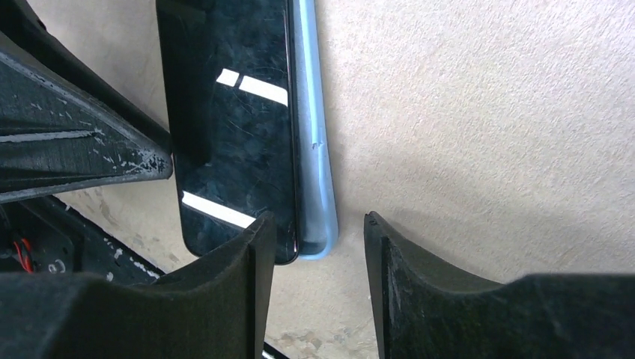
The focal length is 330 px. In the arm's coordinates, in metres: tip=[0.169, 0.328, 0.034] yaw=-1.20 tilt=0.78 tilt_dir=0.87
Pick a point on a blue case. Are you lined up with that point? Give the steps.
Blue case: at (311, 149)
Spot straight below the gripper: (334, 207)
Gap right in the picture ~ -0.011 m
Gap up in the picture ~ 0.029 m
Picture right, in the arm's axes = (cos(yaw), sin(yaw)) = (cos(-1.20), sin(-1.20)) = (0.362, -0.932)
Picture up, in the arm's axes = (-sin(yaw), cos(yaw)) = (0.932, 0.362)
Move = gap right * picture right + gap up * picture up = -0.011 * (0.362, -0.932) + 0.029 * (0.932, 0.362) = (0.023, 0.021) m
New position = tip + move = (0.169, 0.328) + (0.023, 0.021) = (0.192, 0.349) m
Length of the move = sqrt(0.023**2 + 0.021**2) = 0.031 m
Lined up (within 0.02 m)? 0.031 >= 0.02, so no
